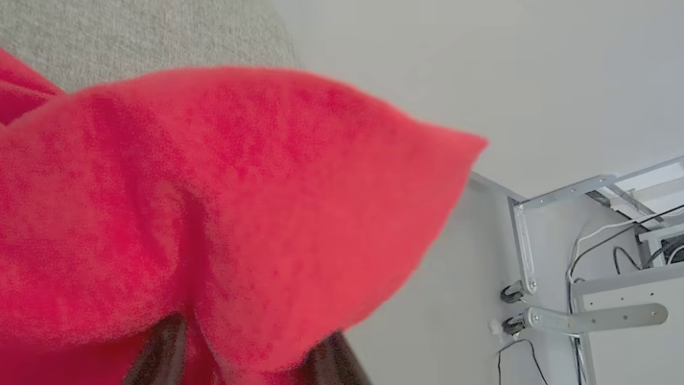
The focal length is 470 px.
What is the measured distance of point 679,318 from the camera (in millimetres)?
809

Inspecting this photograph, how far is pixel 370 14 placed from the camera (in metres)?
0.582

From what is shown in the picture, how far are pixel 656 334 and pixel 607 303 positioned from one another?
8.3 centimetres

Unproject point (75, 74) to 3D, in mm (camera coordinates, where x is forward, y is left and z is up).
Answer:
(193, 111, 51)

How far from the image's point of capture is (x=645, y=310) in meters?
0.839

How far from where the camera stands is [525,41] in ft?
2.178

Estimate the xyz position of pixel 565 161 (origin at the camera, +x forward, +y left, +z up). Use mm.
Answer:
(903, -361, 44)

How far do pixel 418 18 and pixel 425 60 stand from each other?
0.071 metres

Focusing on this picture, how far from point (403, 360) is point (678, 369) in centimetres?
40.8

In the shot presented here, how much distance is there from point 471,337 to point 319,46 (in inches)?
21.05

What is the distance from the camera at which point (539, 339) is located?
0.969 m

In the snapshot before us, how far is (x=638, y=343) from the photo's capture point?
0.827m

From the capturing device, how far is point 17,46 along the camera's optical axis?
0.177 meters

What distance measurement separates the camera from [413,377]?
73.2 centimetres

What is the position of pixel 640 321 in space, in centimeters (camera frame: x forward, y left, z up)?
(83.7, -46.9, -20.9)

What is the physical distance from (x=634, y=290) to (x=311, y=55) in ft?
2.137

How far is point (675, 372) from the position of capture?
2.570 ft
